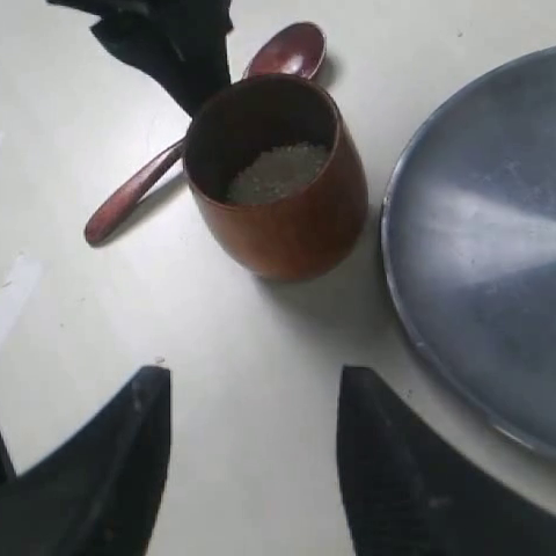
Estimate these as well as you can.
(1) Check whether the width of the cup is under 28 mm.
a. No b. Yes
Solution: a. No
